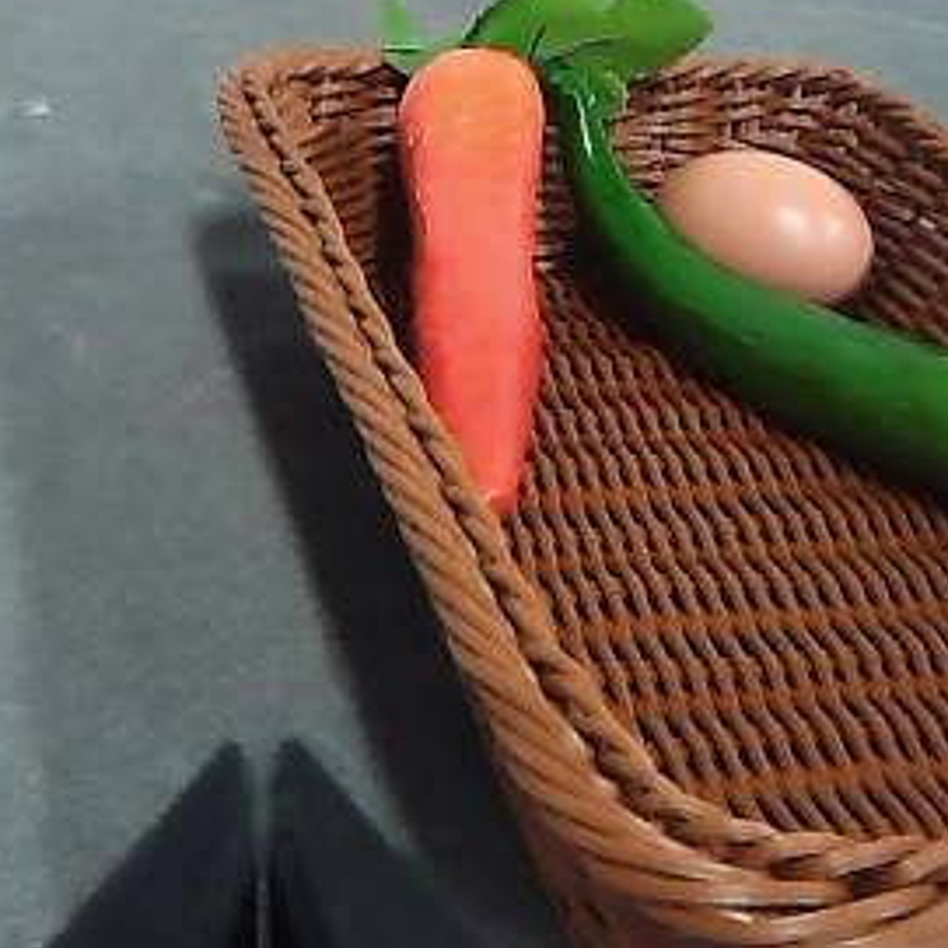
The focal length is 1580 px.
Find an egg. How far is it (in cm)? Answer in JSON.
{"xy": [764, 222], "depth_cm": 41.5}
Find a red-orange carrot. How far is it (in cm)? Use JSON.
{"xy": [477, 260], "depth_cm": 36.9}
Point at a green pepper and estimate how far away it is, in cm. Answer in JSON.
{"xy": [799, 351], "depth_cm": 37.8}
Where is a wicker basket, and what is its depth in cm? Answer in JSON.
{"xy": [764, 648], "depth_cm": 32.2}
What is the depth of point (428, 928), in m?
0.091
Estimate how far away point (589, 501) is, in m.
0.358
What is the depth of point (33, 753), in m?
0.294
